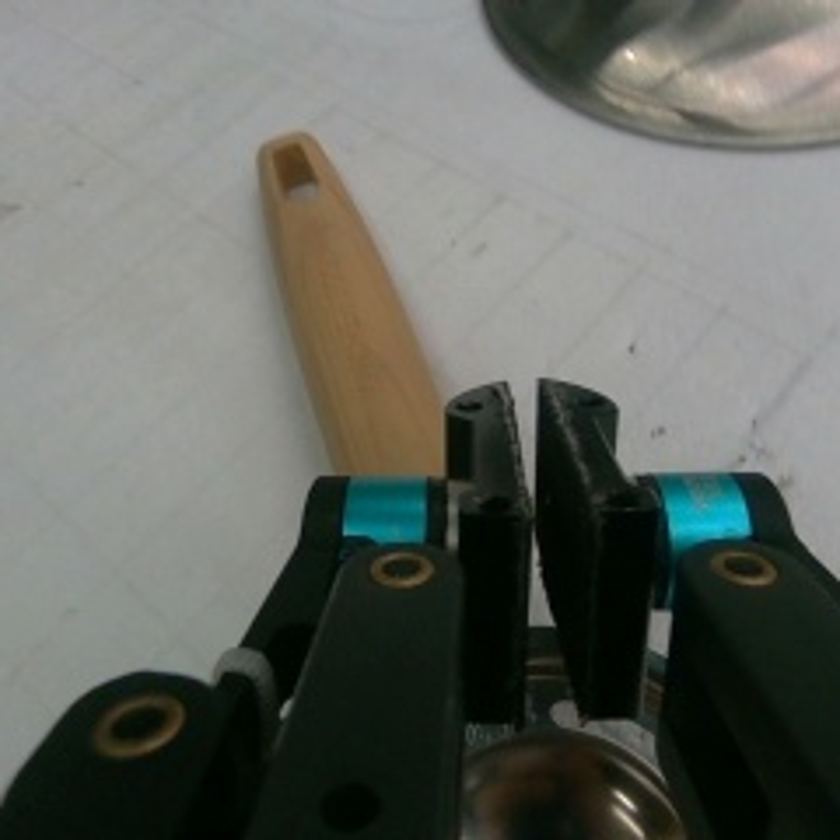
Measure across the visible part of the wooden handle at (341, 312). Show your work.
Real span ~ 2.3 cm
Edges: (290, 329), (397, 294)
Span in pixels = sqrt((397 - 290)**2 + (329 - 294)**2) = 113 px
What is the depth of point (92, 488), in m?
0.15
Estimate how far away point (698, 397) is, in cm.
14.9
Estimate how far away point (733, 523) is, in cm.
7.8
